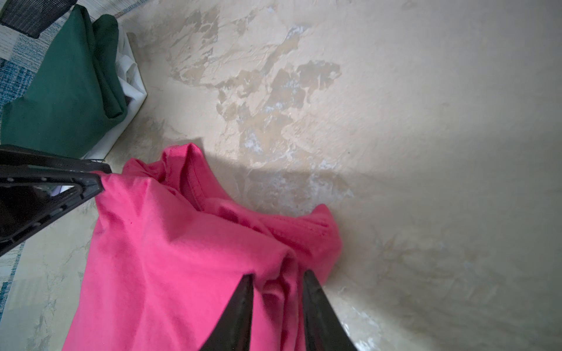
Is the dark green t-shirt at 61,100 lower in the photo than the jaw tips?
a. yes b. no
b
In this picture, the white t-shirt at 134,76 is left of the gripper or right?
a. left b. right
a
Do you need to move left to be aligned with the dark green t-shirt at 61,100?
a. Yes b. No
a
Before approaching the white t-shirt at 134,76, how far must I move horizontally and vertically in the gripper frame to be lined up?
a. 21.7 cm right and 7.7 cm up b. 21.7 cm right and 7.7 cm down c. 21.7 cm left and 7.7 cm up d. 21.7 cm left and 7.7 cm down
c
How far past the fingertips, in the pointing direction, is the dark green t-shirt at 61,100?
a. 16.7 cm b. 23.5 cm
b
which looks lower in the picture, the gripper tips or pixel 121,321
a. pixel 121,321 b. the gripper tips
a
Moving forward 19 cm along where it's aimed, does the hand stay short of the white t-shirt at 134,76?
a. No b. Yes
b
